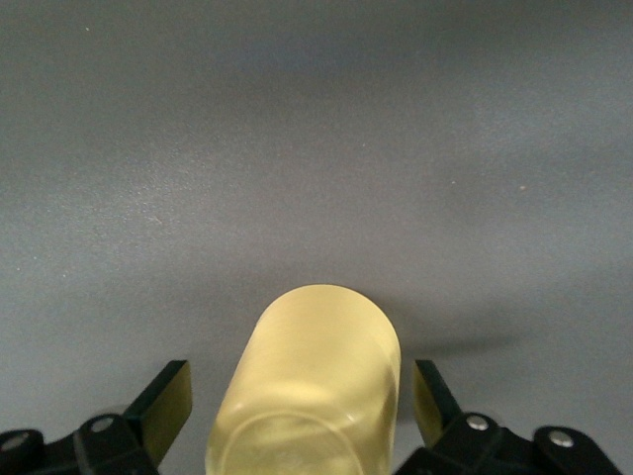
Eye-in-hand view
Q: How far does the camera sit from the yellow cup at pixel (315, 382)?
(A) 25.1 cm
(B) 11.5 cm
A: (B)
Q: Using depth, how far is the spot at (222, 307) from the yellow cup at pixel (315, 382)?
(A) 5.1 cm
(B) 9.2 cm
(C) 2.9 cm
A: (B)
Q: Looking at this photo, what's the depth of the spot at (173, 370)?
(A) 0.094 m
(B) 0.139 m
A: (B)
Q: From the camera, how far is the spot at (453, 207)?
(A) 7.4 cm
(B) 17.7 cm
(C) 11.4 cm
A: (B)
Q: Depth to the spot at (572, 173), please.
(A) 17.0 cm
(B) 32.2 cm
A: (A)
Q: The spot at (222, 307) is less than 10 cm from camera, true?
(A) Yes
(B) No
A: (B)
